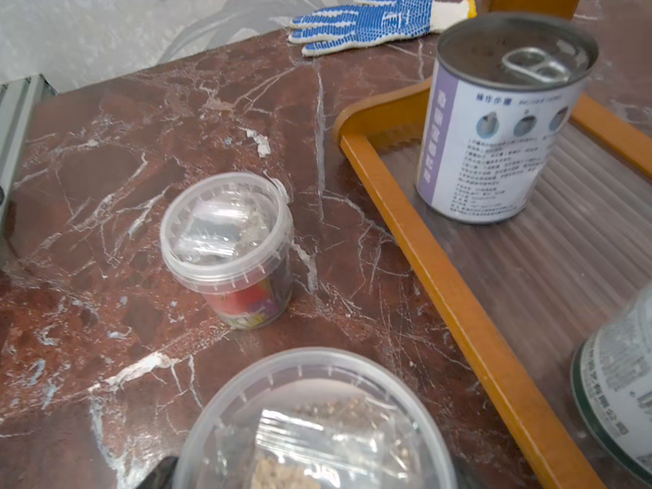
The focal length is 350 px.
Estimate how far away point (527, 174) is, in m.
0.200
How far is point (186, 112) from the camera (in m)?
0.376
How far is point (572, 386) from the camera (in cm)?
16.3
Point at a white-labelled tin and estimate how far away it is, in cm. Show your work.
Position in the image: (514, 62)
Edges: (431, 87), (554, 138)
Span in the image = √((554 − 431)² + (138 − 87)²) = 133 px
True span ≈ 6.7 cm
Depth = focal length × true span / span in the image = 350 × 6.7 / 133 = 17.6 cm
